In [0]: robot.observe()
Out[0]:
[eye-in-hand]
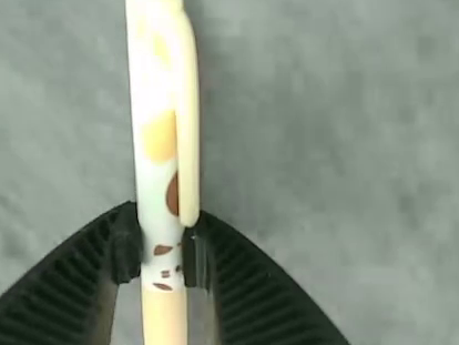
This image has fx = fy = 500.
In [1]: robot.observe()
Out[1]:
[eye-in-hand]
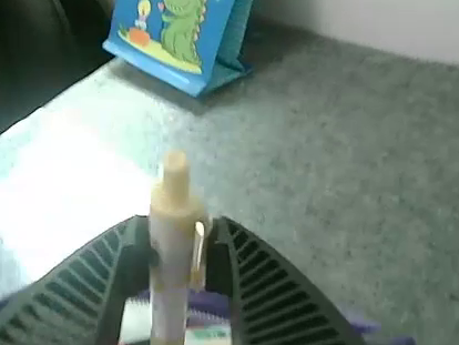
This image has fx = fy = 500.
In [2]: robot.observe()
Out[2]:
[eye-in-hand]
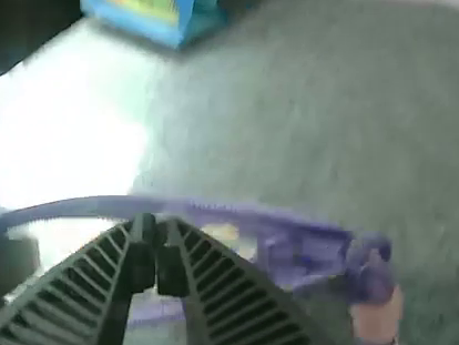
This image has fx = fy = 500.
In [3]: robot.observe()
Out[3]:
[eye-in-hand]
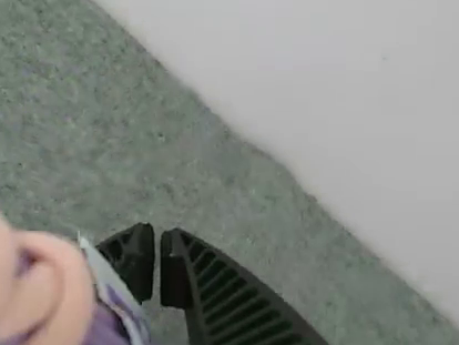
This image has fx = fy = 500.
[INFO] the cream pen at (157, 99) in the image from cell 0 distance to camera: 0.10 meters.
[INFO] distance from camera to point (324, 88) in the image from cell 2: 0.44 meters.
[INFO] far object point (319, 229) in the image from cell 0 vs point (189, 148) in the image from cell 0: Point (319, 229) in the image from cell 0.
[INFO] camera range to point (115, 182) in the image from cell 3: 0.33 meters.
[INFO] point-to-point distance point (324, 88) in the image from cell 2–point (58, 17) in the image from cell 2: 0.51 meters.
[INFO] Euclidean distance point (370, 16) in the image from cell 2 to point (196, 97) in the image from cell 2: 0.19 meters.
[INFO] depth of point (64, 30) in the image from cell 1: 0.76 meters.
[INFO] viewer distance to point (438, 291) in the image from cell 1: 0.34 meters.
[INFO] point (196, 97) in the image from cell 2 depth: 0.47 meters.
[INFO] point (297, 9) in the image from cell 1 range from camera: 0.57 meters.
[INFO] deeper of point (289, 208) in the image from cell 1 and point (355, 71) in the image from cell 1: Point (355, 71) in the image from cell 1.
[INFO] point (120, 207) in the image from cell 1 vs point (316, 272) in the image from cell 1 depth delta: 0.09 meters.
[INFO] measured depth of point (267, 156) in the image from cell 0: 0.12 meters.
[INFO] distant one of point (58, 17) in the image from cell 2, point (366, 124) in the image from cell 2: Point (58, 17) in the image from cell 2.
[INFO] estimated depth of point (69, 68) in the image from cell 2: 0.56 meters.
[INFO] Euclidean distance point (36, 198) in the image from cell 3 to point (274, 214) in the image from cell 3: 0.19 meters.
